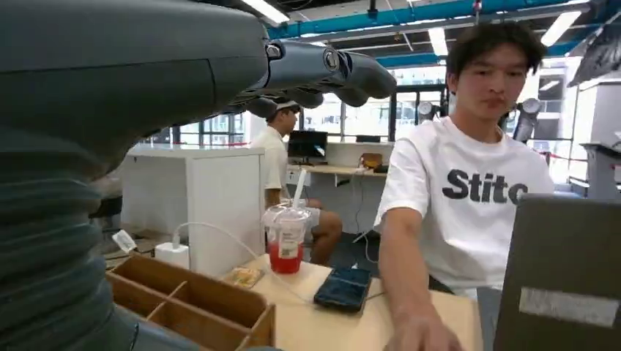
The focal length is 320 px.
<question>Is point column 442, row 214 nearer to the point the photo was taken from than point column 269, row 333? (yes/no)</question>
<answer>No.</answer>
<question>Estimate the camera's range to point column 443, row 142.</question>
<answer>741 mm.</answer>
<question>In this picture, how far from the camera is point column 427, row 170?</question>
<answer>728 mm.</answer>
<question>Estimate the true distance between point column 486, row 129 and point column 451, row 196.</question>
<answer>170 mm.</answer>
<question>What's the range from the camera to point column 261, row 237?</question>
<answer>708 mm.</answer>
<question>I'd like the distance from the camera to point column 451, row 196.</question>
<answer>723 mm.</answer>
